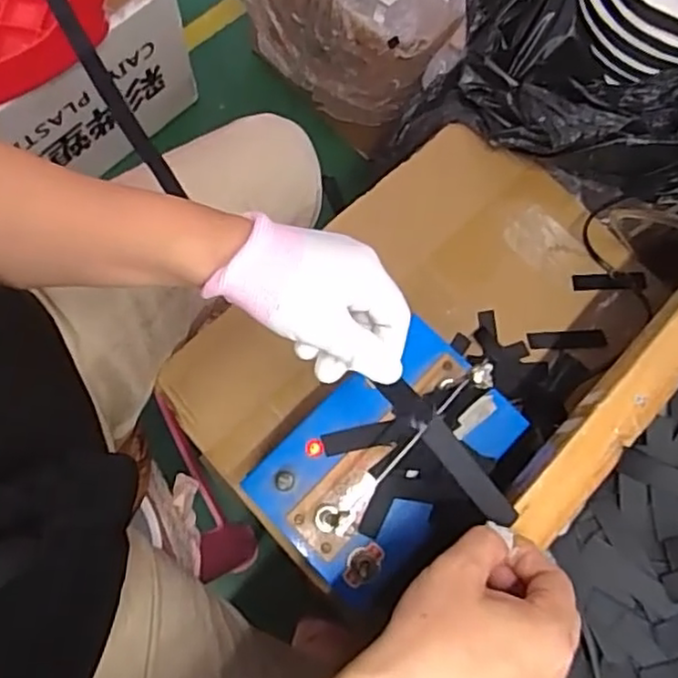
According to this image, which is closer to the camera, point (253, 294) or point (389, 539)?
point (253, 294)

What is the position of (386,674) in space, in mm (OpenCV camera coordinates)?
(20, 140, 292)

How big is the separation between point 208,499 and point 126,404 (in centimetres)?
37.2

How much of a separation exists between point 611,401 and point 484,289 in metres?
0.244

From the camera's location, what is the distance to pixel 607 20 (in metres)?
0.639

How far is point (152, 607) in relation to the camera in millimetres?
497

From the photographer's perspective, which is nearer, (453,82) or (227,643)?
(227,643)

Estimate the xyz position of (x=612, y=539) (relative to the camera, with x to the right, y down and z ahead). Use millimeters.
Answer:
(158, 114, 400)

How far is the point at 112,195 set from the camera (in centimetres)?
34.8

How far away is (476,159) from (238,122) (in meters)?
0.243

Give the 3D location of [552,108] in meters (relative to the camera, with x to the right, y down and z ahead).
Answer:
(0.199, -0.216, 0.609)

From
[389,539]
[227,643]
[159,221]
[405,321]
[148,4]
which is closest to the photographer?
[159,221]

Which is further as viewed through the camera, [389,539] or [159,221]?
[389,539]

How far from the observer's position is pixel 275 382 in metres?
0.599

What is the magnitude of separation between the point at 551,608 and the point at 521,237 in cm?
40.3

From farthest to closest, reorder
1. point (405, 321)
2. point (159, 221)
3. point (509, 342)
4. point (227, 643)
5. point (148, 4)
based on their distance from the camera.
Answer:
point (148, 4), point (509, 342), point (227, 643), point (405, 321), point (159, 221)

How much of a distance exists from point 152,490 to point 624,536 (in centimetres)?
41.5

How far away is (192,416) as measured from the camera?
0.583m

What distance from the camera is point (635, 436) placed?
39.9 cm

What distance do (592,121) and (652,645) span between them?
43.3 centimetres

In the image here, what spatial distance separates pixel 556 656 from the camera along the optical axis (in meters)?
0.305

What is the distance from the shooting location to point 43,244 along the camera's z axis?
0.340 metres

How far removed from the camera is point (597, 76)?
2.208 ft
